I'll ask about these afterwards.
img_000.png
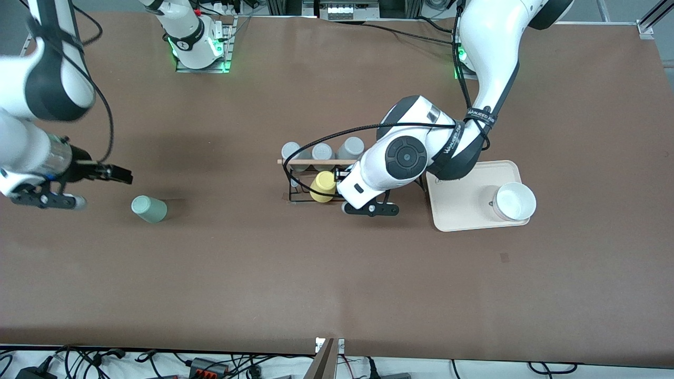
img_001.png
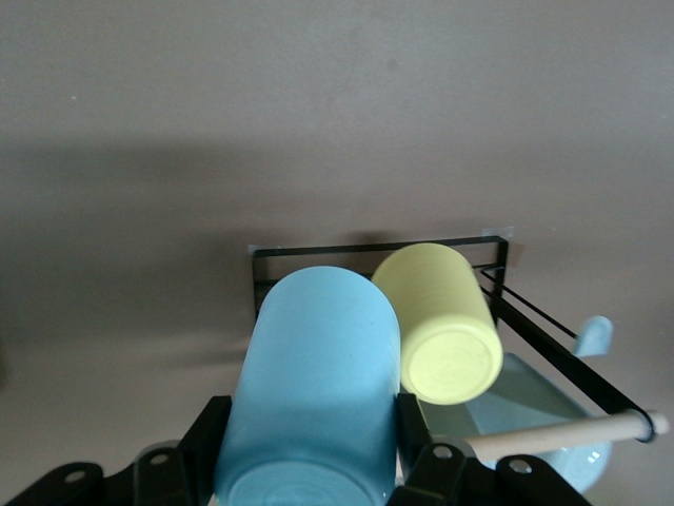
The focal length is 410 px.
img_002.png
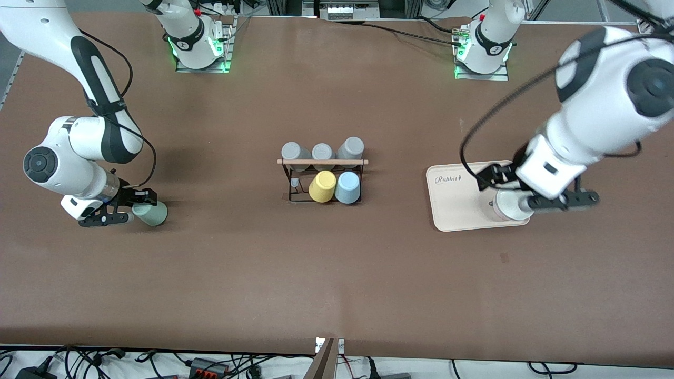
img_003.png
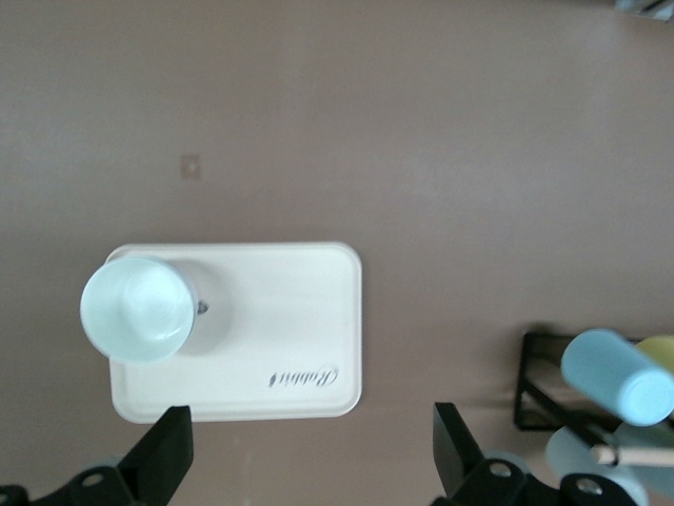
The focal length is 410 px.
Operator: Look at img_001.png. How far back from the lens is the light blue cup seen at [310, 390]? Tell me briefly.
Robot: Roughly 12 cm from the viewpoint.
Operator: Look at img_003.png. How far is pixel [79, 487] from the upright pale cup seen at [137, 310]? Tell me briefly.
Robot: The distance is about 42 cm.
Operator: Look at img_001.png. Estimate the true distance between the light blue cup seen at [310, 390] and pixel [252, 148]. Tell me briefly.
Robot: Roughly 24 cm.
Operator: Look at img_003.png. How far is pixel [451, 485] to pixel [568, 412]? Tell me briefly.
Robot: I get 39 cm.
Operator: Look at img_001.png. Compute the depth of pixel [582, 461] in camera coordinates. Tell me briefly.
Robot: Estimated at 25 cm.
